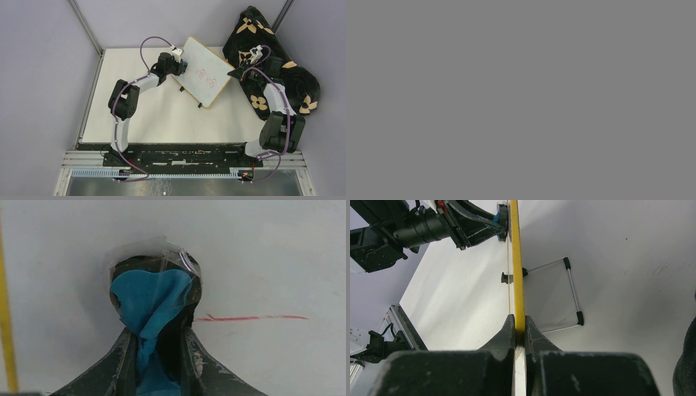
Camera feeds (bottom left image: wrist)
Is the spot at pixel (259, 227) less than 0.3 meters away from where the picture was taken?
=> Yes
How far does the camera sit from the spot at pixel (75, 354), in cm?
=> Approx. 17 centimeters
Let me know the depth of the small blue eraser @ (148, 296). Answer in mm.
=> Approx. 123 millimeters
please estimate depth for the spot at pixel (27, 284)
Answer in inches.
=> Approx. 6 inches
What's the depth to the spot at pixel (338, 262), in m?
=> Approx. 0.13 meters
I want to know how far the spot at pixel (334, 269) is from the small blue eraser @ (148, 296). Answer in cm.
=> Approx. 8 centimeters
